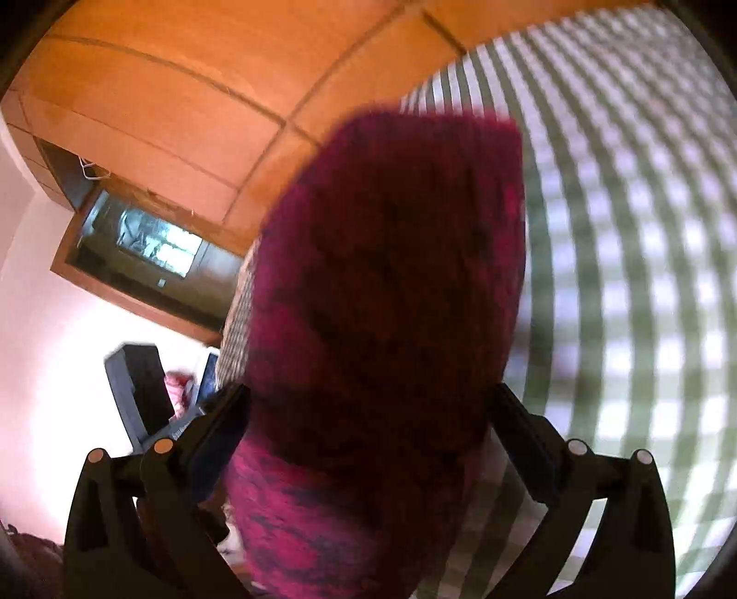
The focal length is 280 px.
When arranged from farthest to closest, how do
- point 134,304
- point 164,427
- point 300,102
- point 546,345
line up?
point 134,304
point 300,102
point 164,427
point 546,345

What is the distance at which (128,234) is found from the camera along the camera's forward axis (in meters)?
2.559

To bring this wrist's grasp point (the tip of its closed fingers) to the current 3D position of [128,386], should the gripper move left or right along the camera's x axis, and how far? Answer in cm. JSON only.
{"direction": "left", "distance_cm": 21.4}

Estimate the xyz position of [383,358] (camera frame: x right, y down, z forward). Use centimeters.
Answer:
(0.7, 2.1, 10.7)

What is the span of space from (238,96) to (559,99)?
0.545 m

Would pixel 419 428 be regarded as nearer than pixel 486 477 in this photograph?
Yes

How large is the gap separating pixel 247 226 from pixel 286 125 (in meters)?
0.496

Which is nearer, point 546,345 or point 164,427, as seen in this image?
point 546,345

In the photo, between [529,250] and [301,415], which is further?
[529,250]

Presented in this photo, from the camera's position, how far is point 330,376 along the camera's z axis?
0.351ft

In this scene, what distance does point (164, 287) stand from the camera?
111.86 inches

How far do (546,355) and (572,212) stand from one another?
96 mm

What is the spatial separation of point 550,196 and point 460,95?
21.6 cm

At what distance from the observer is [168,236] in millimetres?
2836

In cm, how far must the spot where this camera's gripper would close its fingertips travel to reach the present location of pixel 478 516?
12.2

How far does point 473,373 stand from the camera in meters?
0.105

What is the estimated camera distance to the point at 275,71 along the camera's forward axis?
357mm

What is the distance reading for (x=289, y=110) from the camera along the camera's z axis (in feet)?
1.462

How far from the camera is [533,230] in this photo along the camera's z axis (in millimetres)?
166

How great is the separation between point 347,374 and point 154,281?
12.309 ft

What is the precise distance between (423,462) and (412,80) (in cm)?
49.9

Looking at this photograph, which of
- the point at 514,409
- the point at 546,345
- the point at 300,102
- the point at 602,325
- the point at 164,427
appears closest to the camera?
the point at 514,409

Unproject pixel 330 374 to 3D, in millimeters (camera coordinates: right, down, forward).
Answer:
(-14, 28, 107)

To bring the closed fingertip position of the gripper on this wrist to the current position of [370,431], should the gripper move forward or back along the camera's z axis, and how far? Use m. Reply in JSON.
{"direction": "back", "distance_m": 0.025}

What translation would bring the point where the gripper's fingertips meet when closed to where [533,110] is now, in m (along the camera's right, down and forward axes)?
(0.152, -0.212, 0.049)

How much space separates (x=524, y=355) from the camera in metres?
0.150

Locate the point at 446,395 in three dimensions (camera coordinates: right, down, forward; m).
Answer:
(0.032, 0.037, 0.104)
